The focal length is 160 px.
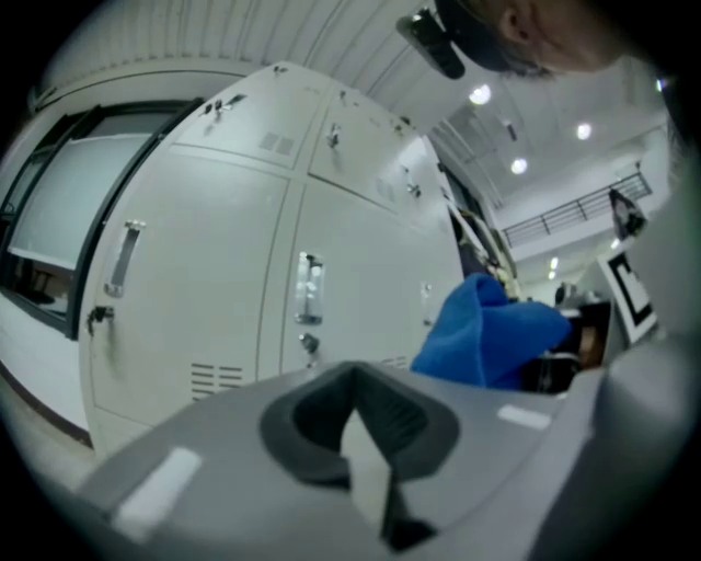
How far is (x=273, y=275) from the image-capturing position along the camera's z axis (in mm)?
224

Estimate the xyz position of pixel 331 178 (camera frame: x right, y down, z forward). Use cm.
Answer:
(-4.4, -22.3, 32.5)

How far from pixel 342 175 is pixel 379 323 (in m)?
0.334

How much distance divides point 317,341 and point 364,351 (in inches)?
4.02

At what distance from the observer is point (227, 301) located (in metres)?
0.185

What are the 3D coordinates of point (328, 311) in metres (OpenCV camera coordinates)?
(-0.037, 0.049, 0.254)

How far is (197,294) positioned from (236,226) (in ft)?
0.361

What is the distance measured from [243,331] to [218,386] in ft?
0.263

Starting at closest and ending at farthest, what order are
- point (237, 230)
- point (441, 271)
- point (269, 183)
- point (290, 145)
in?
point (237, 230) < point (269, 183) < point (290, 145) < point (441, 271)

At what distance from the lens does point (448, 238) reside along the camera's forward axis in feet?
1.833

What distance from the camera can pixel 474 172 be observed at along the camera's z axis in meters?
3.598

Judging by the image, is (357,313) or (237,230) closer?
(237,230)

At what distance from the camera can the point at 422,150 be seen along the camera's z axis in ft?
2.391

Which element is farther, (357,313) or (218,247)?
(357,313)

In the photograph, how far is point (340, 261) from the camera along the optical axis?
0.288 metres

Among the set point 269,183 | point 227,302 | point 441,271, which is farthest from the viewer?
point 441,271

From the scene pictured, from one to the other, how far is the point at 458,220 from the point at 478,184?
473.6cm

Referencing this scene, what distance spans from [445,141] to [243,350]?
5493 mm

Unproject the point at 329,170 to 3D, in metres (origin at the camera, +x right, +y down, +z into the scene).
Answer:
(-0.050, -0.246, 0.328)

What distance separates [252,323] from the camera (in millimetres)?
195

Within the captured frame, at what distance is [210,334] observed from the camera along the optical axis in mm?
165

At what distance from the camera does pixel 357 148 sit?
40.8 centimetres

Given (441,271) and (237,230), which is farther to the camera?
(441,271)
